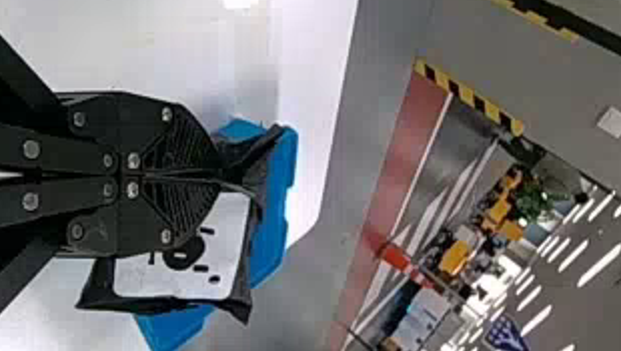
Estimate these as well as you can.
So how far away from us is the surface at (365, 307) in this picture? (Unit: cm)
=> 609.4 cm
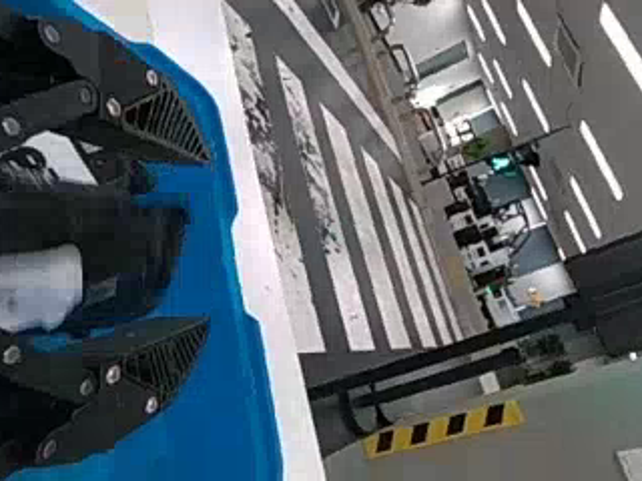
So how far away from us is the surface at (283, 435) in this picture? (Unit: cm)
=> 40.4 cm
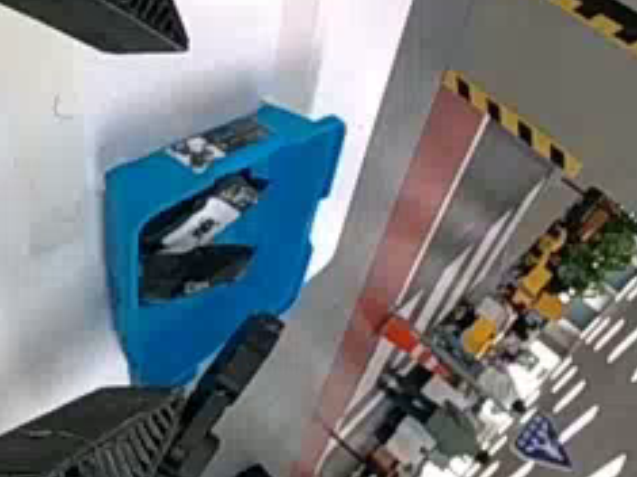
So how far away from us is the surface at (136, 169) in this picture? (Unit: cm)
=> 48.9 cm
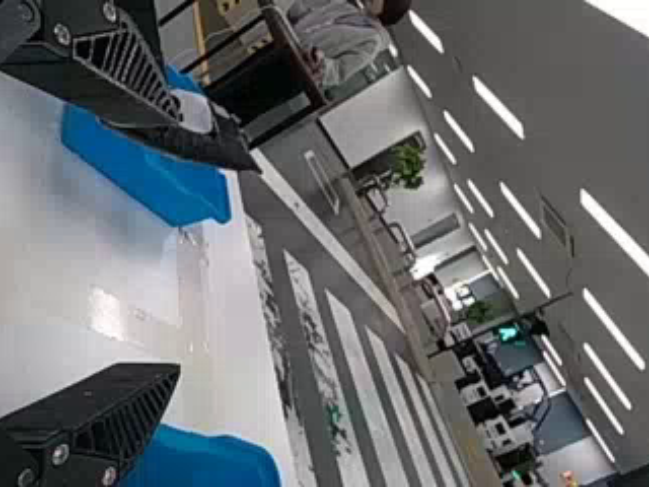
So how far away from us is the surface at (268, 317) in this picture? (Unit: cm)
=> 269.1 cm
